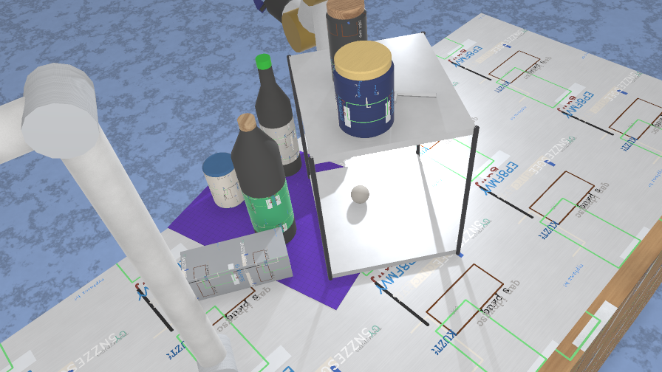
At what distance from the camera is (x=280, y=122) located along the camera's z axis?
1.112m

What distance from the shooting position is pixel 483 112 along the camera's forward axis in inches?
52.08

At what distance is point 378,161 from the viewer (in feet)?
3.996

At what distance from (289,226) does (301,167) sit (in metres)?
0.216

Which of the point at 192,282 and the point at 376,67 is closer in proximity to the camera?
the point at 376,67

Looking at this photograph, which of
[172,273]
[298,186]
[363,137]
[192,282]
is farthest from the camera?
[298,186]

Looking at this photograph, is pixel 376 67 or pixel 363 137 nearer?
pixel 376 67

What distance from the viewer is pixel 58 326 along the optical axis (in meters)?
1.014

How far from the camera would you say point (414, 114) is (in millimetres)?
836

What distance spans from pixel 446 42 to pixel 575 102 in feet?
1.363

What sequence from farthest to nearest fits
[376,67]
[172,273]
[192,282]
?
[192,282], [376,67], [172,273]

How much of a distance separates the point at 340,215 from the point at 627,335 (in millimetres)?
1224

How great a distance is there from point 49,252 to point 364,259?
1.712m

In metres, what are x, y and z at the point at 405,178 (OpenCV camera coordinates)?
(0.166, -0.017, 1.175)

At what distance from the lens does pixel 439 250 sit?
103.5cm

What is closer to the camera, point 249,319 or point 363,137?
point 363,137

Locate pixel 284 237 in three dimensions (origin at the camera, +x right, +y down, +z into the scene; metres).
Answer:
(-0.095, 0.105, 1.081)

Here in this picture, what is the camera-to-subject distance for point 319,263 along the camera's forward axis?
105.6cm

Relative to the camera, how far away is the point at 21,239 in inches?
89.26

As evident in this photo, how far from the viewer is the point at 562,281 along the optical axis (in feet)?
3.223

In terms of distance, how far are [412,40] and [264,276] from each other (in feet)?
1.734

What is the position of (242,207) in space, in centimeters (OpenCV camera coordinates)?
(-19.7, 4.9, 117.7)

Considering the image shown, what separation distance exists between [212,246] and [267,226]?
111 millimetres
